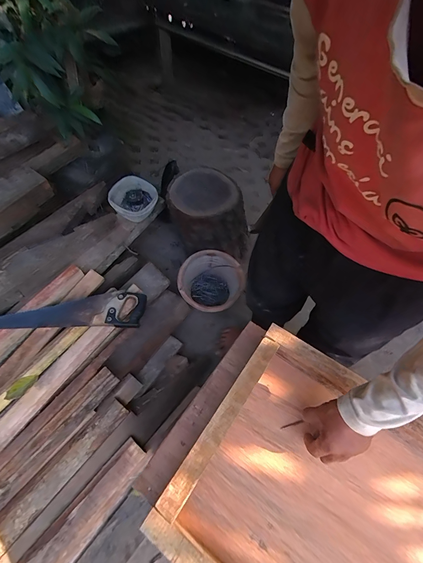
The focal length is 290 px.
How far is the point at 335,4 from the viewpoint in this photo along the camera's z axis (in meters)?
0.22

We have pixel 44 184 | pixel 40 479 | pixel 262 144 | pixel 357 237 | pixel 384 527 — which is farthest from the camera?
pixel 262 144

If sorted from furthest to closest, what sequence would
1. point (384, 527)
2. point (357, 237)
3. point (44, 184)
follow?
point (44, 184) → point (384, 527) → point (357, 237)

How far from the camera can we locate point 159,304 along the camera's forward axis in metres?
1.10

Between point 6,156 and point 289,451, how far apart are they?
132.3cm

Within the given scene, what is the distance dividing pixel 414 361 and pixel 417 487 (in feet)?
0.98

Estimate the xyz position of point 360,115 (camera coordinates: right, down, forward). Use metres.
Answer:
(0.131, -0.145, 0.255)

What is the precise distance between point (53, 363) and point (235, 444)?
2.000ft

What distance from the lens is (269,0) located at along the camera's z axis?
58.49 inches

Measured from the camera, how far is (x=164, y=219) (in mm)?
1376

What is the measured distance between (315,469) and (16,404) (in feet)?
2.51

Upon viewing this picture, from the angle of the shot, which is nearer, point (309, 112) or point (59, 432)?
point (309, 112)

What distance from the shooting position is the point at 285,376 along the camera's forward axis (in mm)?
615

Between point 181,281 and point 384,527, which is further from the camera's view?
point 181,281

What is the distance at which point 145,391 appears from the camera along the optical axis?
102.5cm

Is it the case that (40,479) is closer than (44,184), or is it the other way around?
(40,479)

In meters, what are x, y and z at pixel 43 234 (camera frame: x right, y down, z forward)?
(-0.670, -0.189, 1.162)

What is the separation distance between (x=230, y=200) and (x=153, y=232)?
443mm

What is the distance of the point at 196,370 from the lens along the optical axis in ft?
3.57

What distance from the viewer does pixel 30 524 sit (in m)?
0.76

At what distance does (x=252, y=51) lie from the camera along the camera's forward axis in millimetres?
1680

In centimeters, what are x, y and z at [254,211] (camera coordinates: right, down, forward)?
(27.4, -44.2, 184.6)

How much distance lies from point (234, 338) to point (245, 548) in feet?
2.44
